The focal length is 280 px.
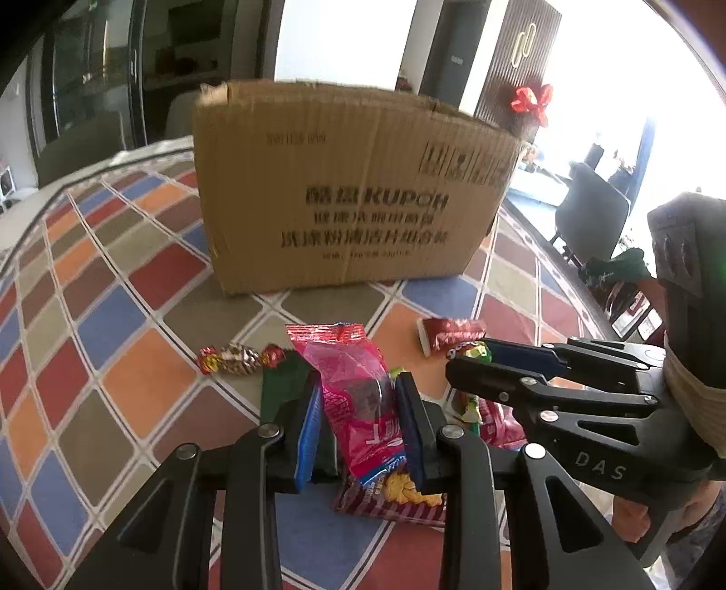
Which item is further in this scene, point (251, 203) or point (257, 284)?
point (257, 284)

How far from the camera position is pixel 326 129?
0.413ft

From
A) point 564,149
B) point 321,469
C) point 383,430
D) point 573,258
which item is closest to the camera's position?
point 383,430

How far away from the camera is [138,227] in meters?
0.248

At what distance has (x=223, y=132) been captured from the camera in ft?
0.360

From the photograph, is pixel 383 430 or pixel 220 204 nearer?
pixel 383 430

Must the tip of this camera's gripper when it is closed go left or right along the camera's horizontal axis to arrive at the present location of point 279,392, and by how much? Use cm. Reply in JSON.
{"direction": "left", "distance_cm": 4.9}

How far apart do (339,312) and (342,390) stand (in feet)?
0.381

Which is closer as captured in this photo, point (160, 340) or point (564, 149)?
point (160, 340)

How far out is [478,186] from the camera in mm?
180

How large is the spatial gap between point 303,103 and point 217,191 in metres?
0.069

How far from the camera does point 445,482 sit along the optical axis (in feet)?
0.213

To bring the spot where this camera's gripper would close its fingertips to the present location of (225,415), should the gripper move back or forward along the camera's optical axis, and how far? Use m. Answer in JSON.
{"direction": "forward", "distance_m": 0.024}

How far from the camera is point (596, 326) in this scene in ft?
0.919

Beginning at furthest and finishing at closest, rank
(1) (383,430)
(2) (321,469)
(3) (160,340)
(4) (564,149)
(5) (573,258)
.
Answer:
(4) (564,149) > (5) (573,258) > (3) (160,340) > (2) (321,469) > (1) (383,430)

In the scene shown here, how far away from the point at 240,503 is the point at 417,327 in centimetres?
19.3

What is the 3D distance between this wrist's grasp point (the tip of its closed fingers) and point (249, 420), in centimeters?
8.2

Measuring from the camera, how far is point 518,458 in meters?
0.065

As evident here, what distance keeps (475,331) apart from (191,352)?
0.720ft

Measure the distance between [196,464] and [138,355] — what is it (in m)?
0.159

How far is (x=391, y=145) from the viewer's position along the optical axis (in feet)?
0.467

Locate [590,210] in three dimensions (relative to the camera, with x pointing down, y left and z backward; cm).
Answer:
(-45.8, -107.4, -90.5)

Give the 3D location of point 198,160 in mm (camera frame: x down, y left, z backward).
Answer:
(-80, 88, -117)

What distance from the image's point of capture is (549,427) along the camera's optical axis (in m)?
0.074

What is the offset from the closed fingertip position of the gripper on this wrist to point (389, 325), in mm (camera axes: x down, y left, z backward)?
(-22, -24, -92)

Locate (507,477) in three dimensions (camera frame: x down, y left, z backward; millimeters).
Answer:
(49, -43, -62)

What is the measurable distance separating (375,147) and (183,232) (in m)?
0.230
